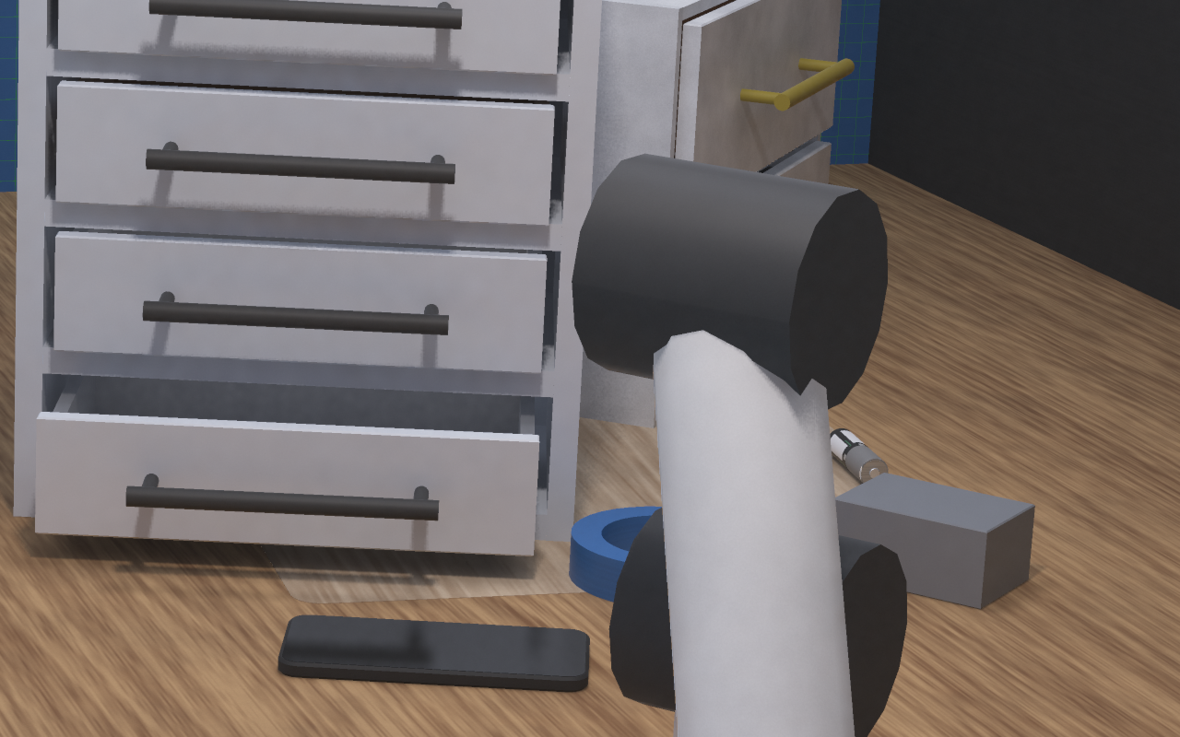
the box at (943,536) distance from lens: 1.92 metres
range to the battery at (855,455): 2.14 metres
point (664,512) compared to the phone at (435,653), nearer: Point (664,512)
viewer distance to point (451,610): 1.87 metres
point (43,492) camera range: 1.90 metres
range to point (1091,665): 1.84 metres
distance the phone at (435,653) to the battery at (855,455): 0.44 metres
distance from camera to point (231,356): 1.95 metres
